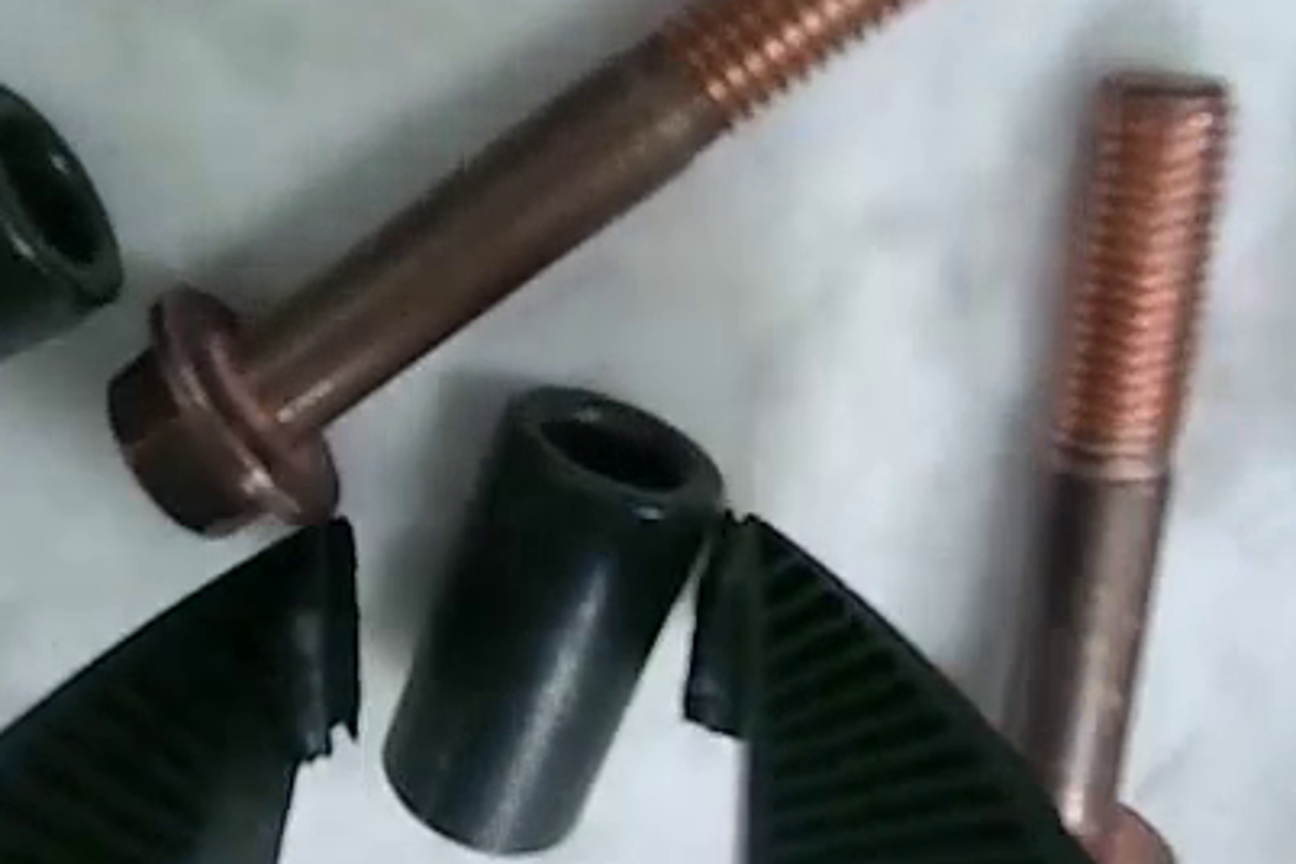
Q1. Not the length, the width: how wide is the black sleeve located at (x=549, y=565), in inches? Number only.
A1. 0.7

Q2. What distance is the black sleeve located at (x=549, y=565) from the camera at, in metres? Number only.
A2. 0.108

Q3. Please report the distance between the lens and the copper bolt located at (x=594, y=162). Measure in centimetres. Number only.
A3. 9.9

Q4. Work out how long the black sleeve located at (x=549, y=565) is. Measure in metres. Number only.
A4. 0.038

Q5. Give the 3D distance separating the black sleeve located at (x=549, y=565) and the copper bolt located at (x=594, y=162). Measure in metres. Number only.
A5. 0.030

